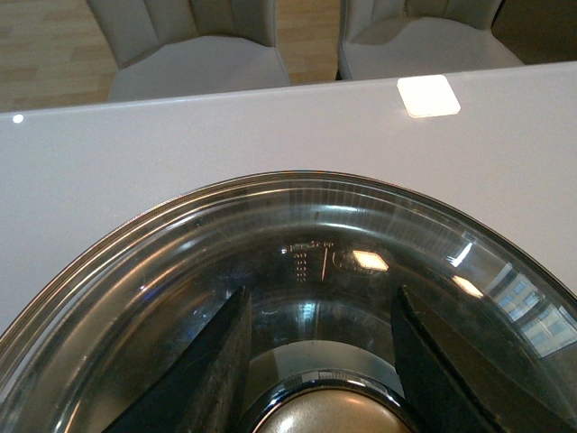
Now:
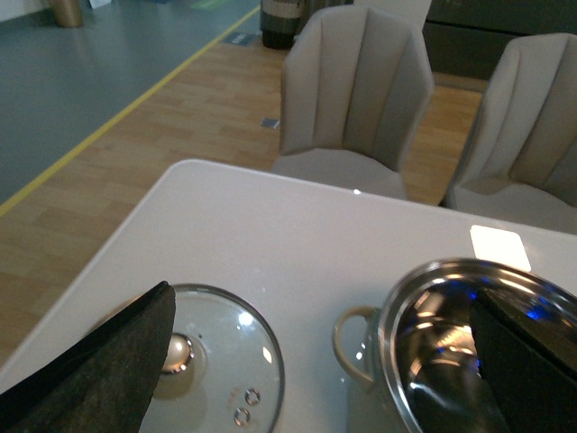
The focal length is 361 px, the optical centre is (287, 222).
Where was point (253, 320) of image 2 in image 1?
out of view
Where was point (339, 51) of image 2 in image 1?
out of view
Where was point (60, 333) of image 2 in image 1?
out of view
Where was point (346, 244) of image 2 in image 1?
[144, 195]
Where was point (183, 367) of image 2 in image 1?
out of view
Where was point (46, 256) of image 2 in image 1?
out of view
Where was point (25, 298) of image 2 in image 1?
out of view
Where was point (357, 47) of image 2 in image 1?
out of view
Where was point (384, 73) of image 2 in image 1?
out of view
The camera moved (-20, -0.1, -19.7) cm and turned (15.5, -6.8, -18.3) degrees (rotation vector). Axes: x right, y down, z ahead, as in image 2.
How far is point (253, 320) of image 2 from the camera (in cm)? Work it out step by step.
Match in image 1: out of view, so can't triangulate
Estimated depth: about 44.1 cm
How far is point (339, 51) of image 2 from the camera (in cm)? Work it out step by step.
Match in image 1: out of view, so can't triangulate
Estimated depth: about 117.3 cm
